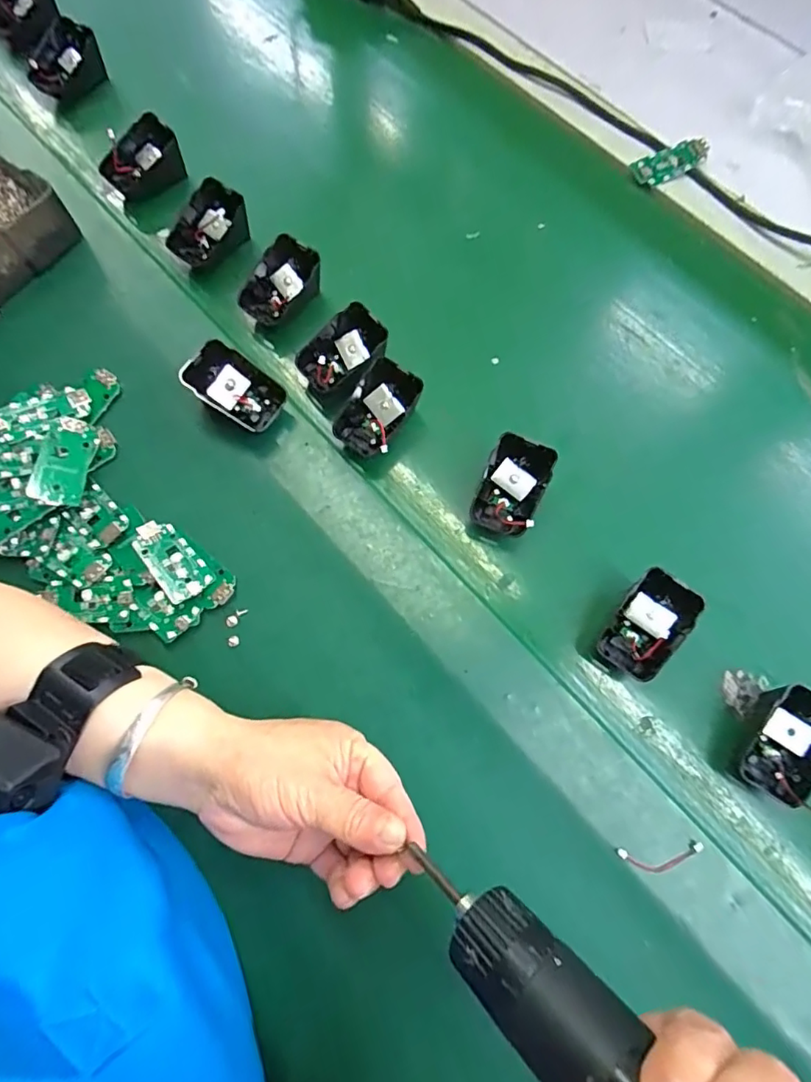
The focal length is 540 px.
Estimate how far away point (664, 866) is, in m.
0.327
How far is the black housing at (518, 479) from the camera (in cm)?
39.0
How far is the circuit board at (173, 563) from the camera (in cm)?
37.8
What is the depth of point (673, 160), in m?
0.507
